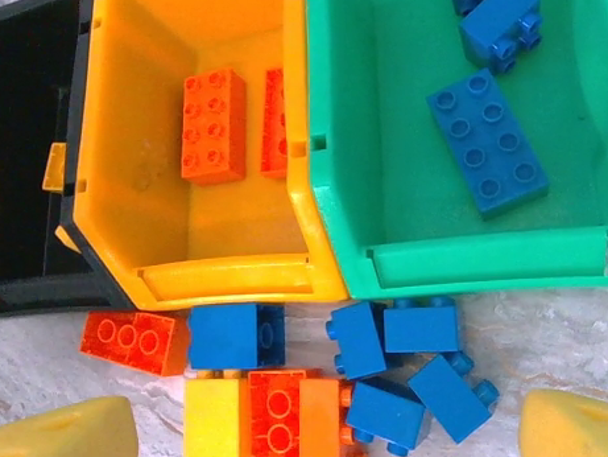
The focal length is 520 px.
1. Between the yellow-orange container at x=216, y=271 and the green container at x=491, y=255, which is nearer the lens?
The green container is closest.
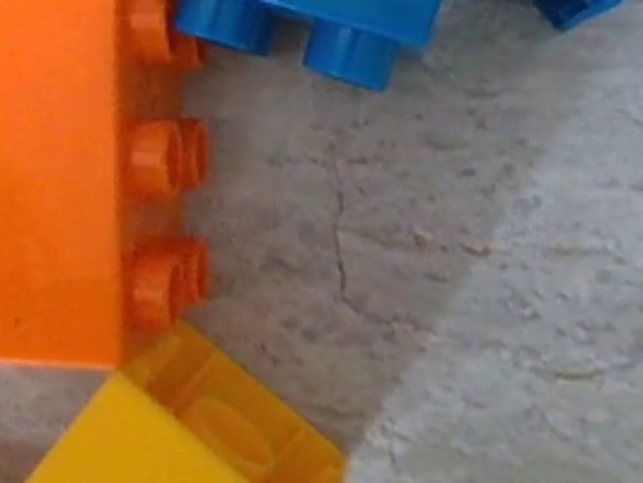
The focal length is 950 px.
2. Between pixel x=426, y=15 and the worktop at x=605, y=339, which is nearer the lens?
Pixel x=426, y=15 is closest.
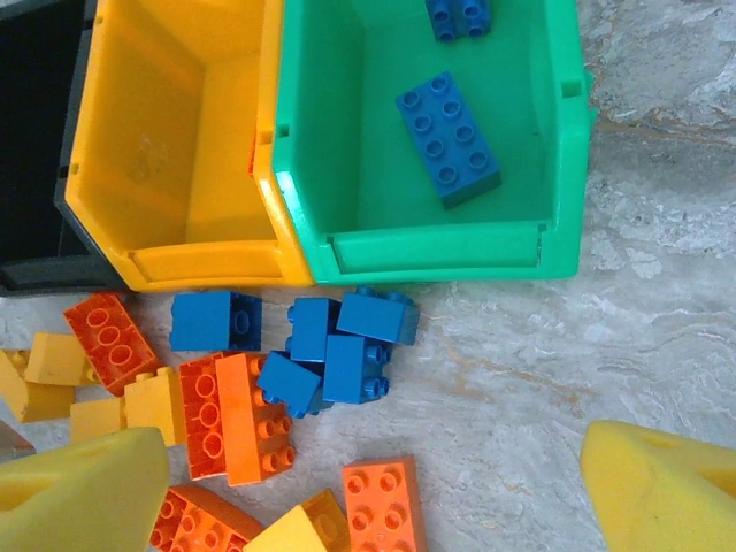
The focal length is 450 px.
3. Between the green container at x=437, y=257 and the yellow container at x=174, y=259, which is nearer the lens?
The green container is closest.
